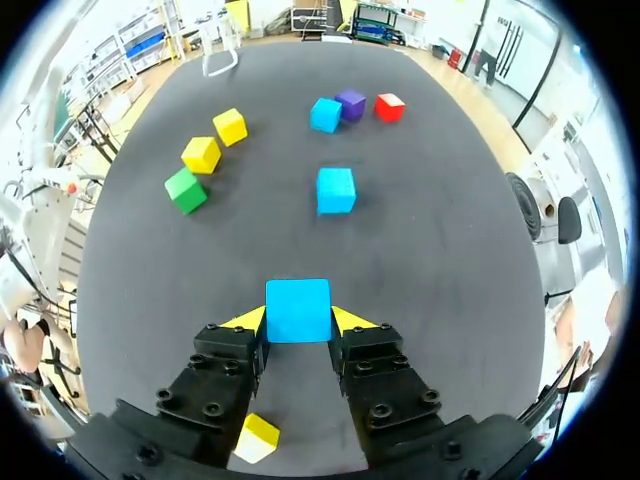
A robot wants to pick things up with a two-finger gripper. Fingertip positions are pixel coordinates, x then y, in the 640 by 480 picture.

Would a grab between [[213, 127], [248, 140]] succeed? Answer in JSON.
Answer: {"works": true}

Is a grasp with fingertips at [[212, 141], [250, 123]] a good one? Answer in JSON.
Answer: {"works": true}

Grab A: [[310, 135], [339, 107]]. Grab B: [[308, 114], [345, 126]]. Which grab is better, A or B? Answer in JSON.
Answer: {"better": "B", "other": "blocked"}

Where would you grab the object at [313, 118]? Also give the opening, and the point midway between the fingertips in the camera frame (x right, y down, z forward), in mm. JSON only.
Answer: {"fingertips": [[307, 114], [346, 125]], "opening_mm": 52, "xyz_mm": [26, -143, 240]}

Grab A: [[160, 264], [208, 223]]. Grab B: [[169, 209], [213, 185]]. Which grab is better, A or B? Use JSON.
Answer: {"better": "B", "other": "misses"}

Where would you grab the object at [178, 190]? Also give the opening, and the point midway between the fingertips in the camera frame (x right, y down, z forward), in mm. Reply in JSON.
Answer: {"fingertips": [[171, 210], [208, 179]], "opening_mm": 53, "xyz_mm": [-122, -40, 196]}

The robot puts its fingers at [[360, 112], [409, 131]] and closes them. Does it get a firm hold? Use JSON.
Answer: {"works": false, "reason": "slips"}

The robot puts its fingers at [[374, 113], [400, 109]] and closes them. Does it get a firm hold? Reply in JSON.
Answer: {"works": true}

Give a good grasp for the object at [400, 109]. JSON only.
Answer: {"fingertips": [[365, 102], [411, 119]]}

